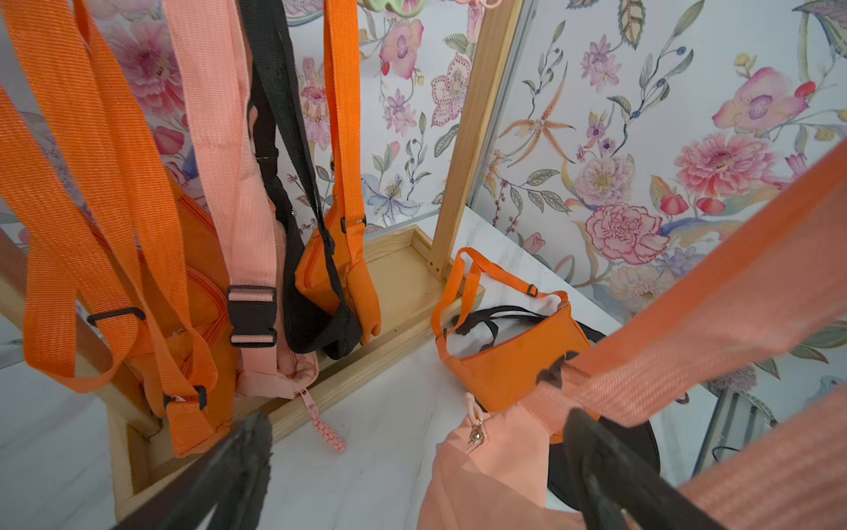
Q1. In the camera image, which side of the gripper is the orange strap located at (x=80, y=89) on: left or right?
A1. left

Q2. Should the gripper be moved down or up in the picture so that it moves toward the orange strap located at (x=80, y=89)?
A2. up

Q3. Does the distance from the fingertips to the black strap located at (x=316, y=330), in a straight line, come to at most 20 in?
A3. yes

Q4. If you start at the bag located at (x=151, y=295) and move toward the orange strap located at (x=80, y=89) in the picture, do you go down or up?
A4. up

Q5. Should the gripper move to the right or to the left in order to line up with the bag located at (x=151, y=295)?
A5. left

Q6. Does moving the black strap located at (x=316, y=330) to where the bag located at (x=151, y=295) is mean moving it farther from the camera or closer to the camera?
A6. closer

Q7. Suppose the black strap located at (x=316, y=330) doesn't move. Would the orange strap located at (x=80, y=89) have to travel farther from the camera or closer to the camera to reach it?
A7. farther

